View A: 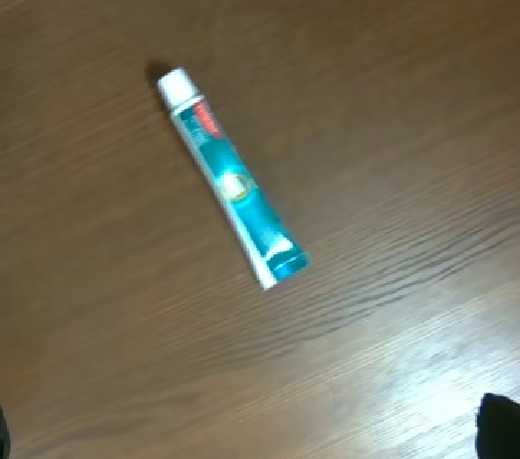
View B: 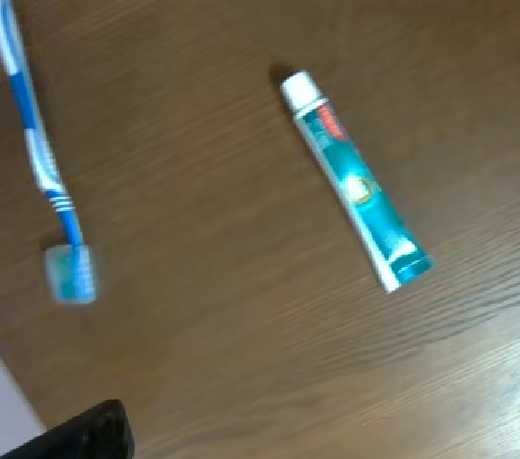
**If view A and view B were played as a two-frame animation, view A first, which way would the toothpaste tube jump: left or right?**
Right.

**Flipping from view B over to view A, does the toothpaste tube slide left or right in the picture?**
Left.

